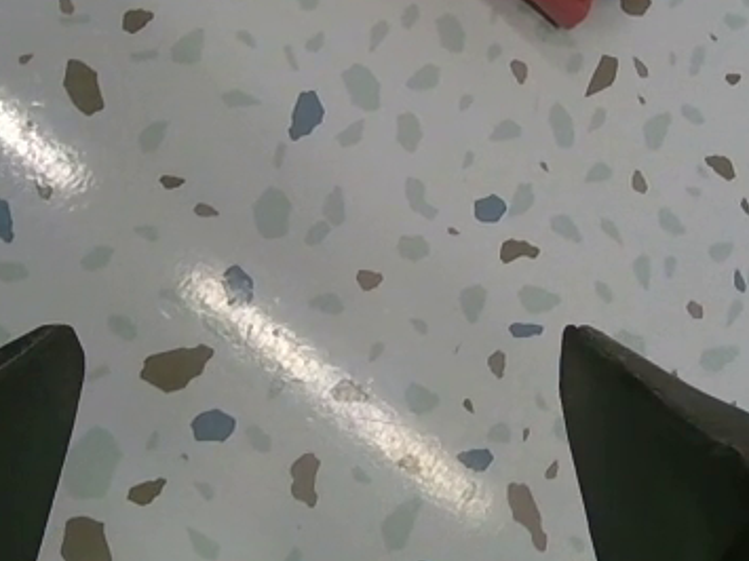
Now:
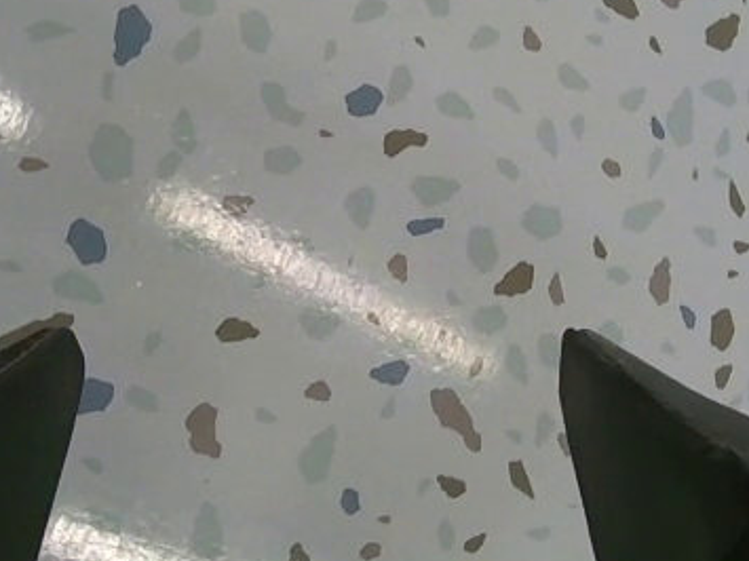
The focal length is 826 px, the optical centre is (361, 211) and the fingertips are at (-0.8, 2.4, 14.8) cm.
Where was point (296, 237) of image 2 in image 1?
[414, 319]
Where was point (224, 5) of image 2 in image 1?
[386, 104]
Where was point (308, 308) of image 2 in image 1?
[413, 384]
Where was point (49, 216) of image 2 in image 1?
[210, 257]
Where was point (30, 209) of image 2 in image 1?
[196, 249]
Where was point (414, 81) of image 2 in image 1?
[535, 199]
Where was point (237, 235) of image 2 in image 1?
[364, 306]
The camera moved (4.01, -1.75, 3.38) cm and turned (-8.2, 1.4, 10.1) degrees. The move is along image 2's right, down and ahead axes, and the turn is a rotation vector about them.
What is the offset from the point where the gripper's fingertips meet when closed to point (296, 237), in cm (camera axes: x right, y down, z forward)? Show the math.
Match in image 1: (414, 319)
Lens distortion: small
Corrected for the turn = (414, 319) rotated by (8.2, -1.4, -10.1) degrees = (401, 192)
Shift in x = 401 - 296 = 105 px
Pixels from centre = 401 - 361 = 40 px
Depth = (focal length · move right - pixels from centre · move ahead) / shift = (826 · 4.01 - 40 · 3.38) / 105 = (3312.26 - 135.2) / 105 = 3177.06 / 105 = 30.3 cm
Right of the camera = (x - centre x) · depth / focal length = (296 - 361) · 30.3 / 826 = -2.4 cm
Down from the camera = (y - centre y) · depth / focal length = (237 - 211) · 30.3 / 826 = 1.0 cm
Offset = (right, down, depth) - fingertips = (-2.4, 1.0, 30.3) - (-0.8, 2.4, 14.8) = (-1.6, -1.4, 15.5) cm
Between the fingers? no
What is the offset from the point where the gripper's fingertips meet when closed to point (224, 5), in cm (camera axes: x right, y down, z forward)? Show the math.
Match in image 1: (386, 104)
Lens distortion: small
Corrected for the turn = (386, 104) rotated by (8.2, -1.4, -10.1) degrees = (336, -20)
Shift in x = 336 - 224 = 112 px
Pixels from centre = 336 - 361 = -25 px
Depth = (focal length · move right - pixels from centre · move ahead) / shift = (826 · 4.01 - (-25) · 3.38) / 112 = (3312.26 - (-84.5)) / 112 = 3396.76 / 112 = 30.3 cm
Right of the camera = (x - centre x) · depth / focal length = (224 - 361) · 30.3 / 826 = -5.0 cm
Down from the camera = (y - centre y) · depth / focal length = (5 - 211) · 30.3 / 826 = -7.6 cm
Offset = (right, down, depth) - fingertips = (-5.0, -7.6, 30.3) - (-0.8, 2.4, 14.8) = (-4.2, -10.0, 15.5) cm
Between the fingers? no
